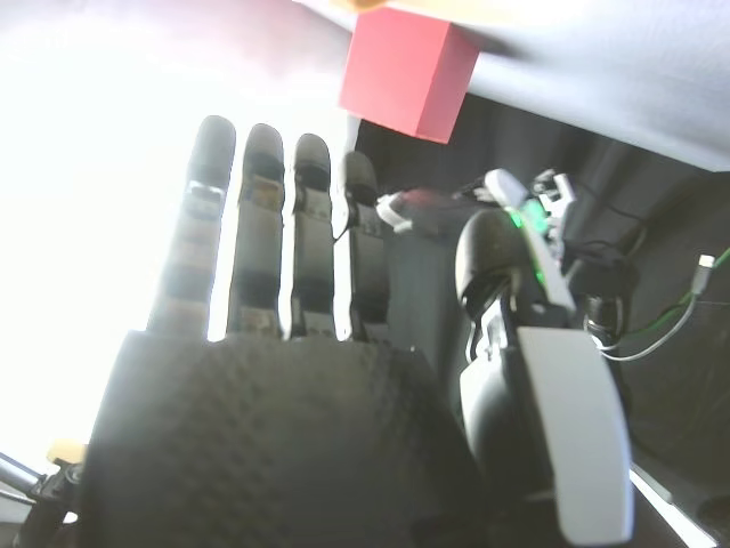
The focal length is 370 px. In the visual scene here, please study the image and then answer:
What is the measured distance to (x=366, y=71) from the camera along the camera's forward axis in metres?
0.346

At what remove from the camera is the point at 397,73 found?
1.076ft

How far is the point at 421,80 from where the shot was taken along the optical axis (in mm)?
317

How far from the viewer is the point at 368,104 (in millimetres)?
352
